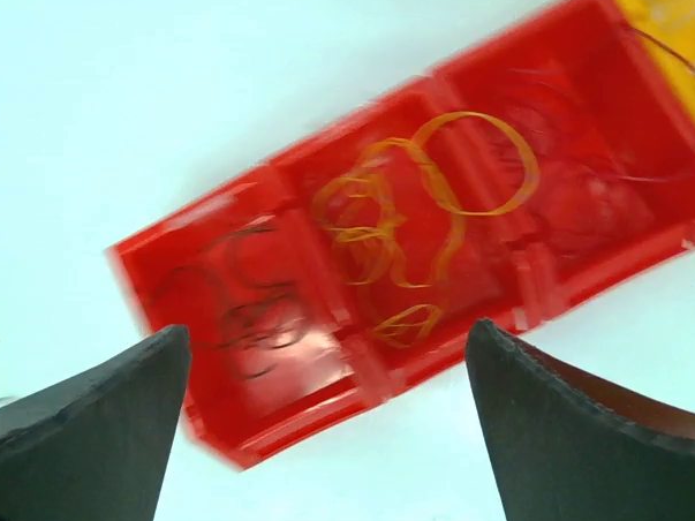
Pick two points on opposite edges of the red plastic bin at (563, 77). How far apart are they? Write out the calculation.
Physical size ≈ 18.0 cm
Edge pixels: (524, 23), (647, 268)
Size in the image = √((647 − 524)² + (268 − 23)²) = 274 px
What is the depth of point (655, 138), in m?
0.318
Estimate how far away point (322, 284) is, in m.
0.318
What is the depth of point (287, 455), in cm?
39.0
